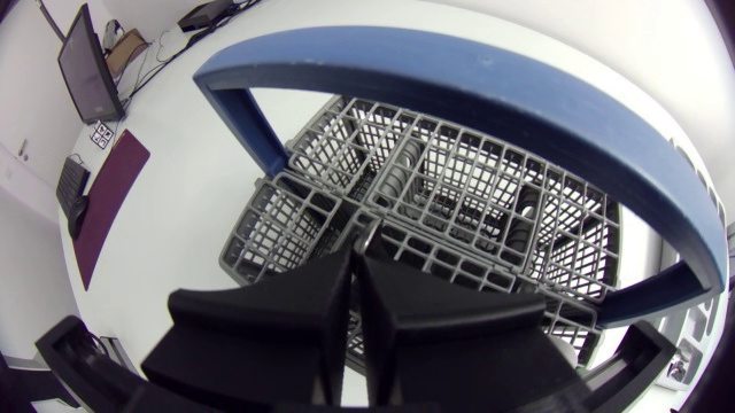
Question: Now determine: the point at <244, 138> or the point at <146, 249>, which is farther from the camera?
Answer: The point at <146, 249> is further.

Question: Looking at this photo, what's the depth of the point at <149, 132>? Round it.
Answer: 43 cm from the camera.

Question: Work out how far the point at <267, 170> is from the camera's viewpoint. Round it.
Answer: Roughly 15 cm.

